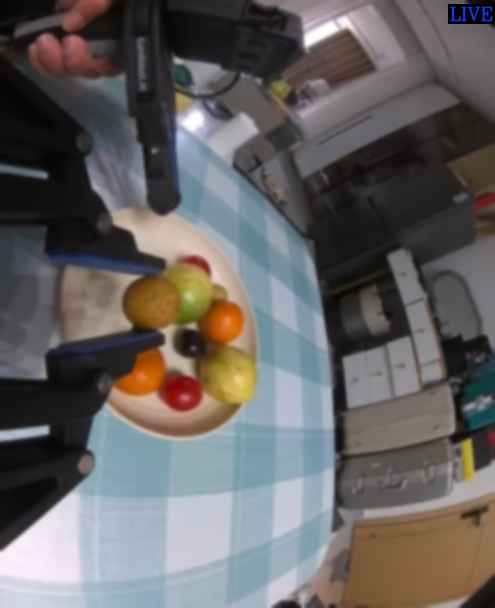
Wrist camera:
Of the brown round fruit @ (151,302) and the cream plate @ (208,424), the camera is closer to the brown round fruit.
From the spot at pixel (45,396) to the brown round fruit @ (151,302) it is 7.2 cm.
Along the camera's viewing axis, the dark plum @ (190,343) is 22.9 cm out.
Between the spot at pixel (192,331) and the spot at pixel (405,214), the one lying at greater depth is the spot at pixel (405,214).
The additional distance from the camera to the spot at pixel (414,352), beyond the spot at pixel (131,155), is 125.2 cm.
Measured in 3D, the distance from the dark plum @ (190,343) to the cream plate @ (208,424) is 7.3 cm.
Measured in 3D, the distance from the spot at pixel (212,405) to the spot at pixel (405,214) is 223.1 cm.
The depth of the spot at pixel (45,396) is 5.0 cm.
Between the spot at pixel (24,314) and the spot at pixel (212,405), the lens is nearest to the spot at pixel (24,314).
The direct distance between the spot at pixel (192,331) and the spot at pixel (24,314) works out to 14.3 cm.
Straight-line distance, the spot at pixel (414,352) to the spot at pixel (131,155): 185.3 cm.
